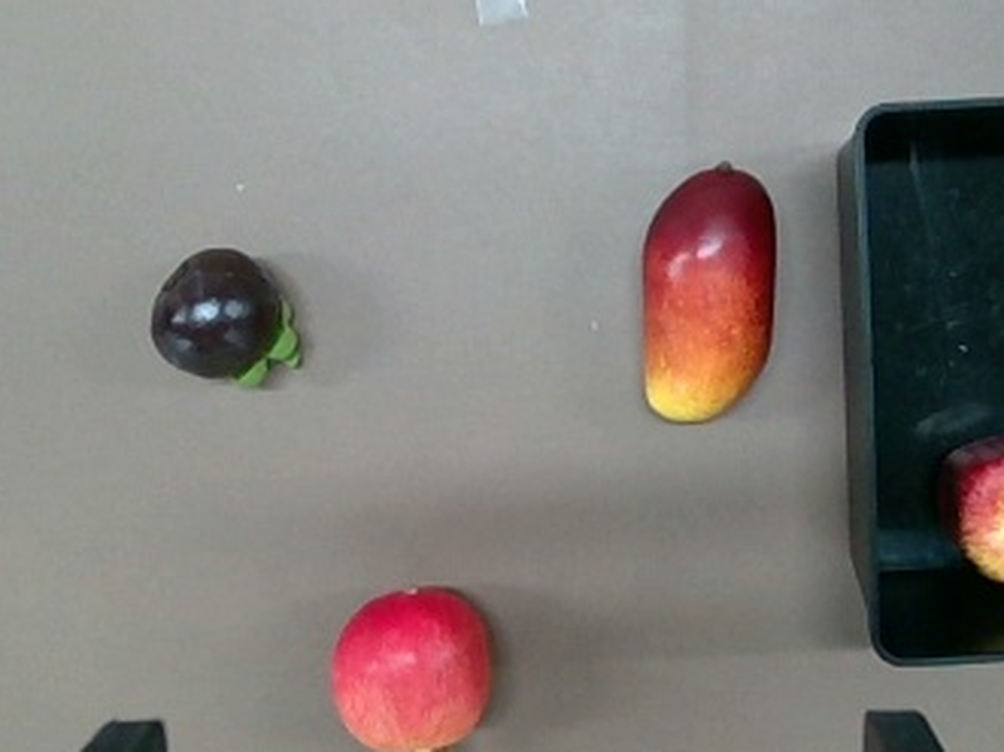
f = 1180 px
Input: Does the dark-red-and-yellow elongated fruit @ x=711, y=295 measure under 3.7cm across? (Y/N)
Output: N
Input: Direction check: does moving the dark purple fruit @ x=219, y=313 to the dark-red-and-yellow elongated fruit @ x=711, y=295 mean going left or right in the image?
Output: right
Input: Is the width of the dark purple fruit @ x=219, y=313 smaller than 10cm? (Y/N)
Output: Y
